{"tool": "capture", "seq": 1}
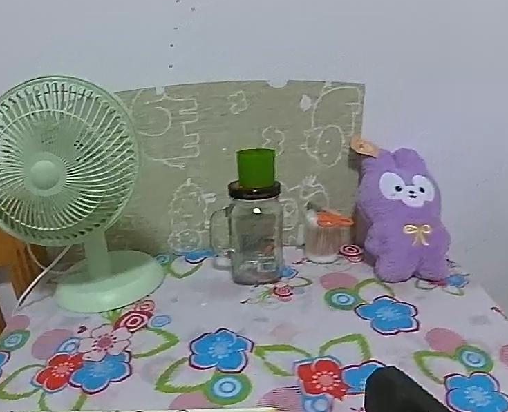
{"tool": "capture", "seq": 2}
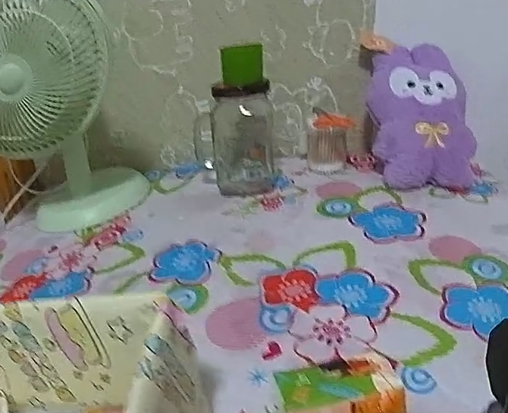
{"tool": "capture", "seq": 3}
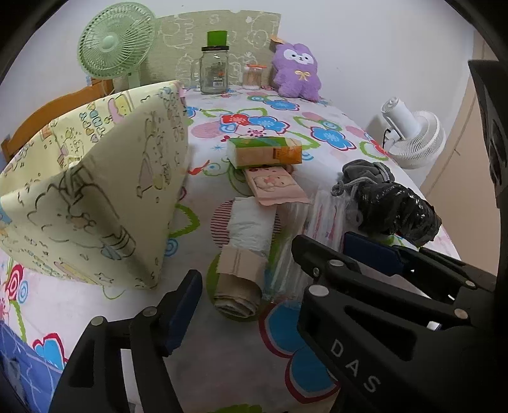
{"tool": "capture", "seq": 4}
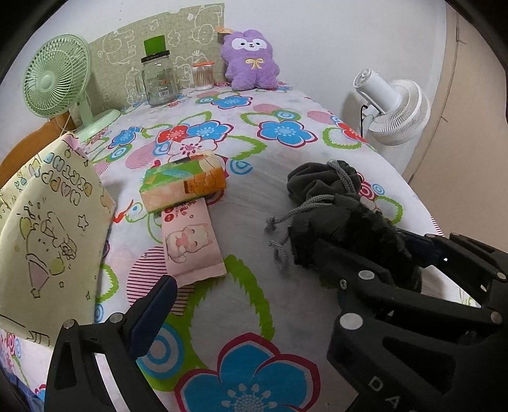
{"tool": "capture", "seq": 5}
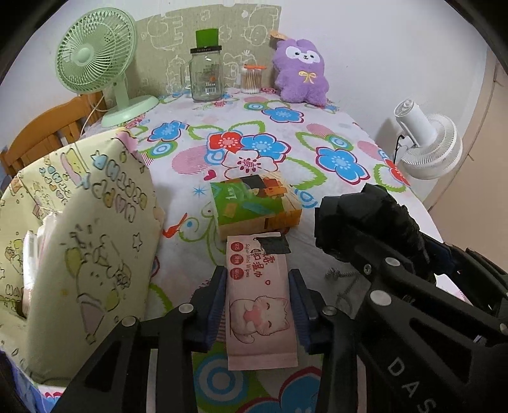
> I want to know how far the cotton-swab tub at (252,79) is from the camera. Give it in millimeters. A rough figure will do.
403 mm
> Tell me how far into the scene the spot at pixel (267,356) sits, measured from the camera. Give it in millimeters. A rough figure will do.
91 mm
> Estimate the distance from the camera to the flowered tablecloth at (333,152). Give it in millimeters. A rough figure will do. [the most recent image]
264 mm
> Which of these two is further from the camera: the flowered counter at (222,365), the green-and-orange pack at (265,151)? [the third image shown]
the green-and-orange pack
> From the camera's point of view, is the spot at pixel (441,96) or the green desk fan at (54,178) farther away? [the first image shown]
the spot at pixel (441,96)
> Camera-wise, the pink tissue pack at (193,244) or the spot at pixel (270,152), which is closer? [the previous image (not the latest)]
the pink tissue pack at (193,244)
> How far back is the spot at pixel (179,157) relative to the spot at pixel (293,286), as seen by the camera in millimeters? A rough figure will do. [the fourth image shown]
95 mm
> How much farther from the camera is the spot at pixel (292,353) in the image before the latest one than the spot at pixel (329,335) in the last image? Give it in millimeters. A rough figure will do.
32 mm
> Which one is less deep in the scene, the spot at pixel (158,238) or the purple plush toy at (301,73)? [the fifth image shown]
the spot at pixel (158,238)
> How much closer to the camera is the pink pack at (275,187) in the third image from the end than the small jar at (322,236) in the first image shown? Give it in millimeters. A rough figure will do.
497 mm
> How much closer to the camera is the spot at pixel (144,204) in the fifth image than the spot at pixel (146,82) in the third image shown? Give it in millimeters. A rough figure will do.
330 mm
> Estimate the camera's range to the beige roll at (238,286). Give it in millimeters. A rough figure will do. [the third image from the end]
104 mm
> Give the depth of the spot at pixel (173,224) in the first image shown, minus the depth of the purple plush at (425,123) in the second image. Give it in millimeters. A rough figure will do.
167 mm
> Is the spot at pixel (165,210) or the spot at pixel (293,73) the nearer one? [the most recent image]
the spot at pixel (165,210)
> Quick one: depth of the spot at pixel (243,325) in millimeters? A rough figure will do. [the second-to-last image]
108 mm
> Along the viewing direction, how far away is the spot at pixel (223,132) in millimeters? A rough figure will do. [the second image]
569 mm
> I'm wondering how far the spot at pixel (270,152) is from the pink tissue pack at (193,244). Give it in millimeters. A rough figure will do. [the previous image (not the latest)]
141 mm
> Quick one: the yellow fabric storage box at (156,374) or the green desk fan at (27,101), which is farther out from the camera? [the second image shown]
the green desk fan
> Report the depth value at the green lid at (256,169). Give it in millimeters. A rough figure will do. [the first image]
571 mm
